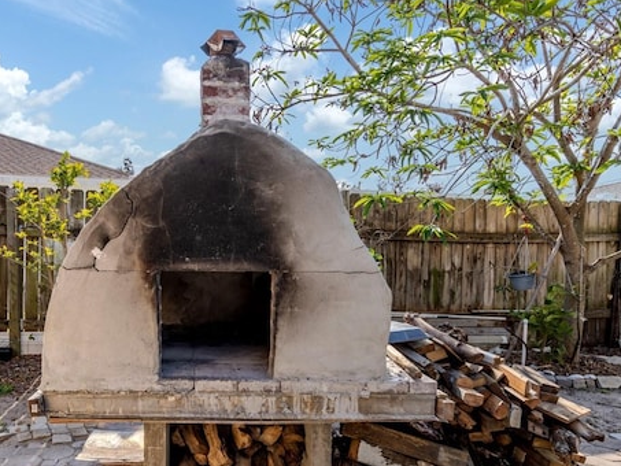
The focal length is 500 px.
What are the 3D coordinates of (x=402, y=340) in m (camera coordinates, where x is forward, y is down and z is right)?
(3.95, 0.84, 0.70)

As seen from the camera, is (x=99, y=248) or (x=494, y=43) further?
(x=494, y=43)

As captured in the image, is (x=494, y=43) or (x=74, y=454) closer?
(x=74, y=454)

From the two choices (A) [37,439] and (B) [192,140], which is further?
(A) [37,439]

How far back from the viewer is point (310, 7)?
217 inches

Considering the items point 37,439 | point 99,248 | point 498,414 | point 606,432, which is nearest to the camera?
point 99,248

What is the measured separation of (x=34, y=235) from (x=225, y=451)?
4.64m

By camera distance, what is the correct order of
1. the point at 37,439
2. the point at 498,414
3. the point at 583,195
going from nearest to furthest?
1. the point at 498,414
2. the point at 37,439
3. the point at 583,195

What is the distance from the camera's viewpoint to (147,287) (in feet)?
9.44

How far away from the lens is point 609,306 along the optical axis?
331 inches

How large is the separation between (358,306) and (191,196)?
47.3 inches

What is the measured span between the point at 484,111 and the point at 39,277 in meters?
6.08

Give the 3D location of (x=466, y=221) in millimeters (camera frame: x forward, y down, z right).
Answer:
(7761, -167, 2304)

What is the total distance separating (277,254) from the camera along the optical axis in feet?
9.79

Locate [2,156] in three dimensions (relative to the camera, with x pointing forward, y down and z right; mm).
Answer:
(11554, -1849, -7478)

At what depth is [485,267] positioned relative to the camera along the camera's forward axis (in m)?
7.83

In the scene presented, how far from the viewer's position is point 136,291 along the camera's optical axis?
2873mm

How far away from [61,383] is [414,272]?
561 centimetres

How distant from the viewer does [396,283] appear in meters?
7.53

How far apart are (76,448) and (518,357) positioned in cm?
564

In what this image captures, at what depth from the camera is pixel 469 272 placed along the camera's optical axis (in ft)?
25.4

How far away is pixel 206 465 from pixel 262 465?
0.41 meters

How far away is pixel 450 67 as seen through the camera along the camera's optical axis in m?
4.38
